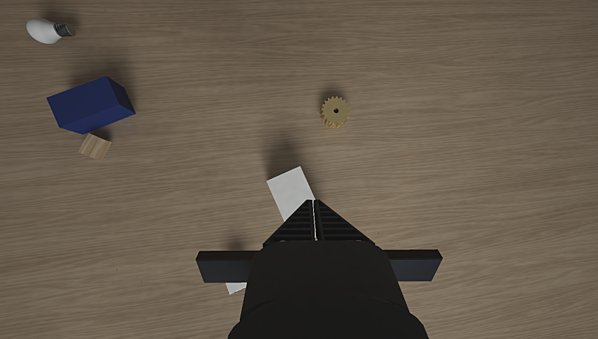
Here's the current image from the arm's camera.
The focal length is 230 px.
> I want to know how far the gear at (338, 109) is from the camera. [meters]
Maybe 0.311 m.
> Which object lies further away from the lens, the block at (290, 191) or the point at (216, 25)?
Looks like the point at (216, 25).
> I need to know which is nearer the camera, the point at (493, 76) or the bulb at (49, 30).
It looks like the bulb at (49, 30) is nearer.
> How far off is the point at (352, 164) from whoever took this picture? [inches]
12.6 in or so.
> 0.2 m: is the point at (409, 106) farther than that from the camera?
yes
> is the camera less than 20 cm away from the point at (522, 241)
no
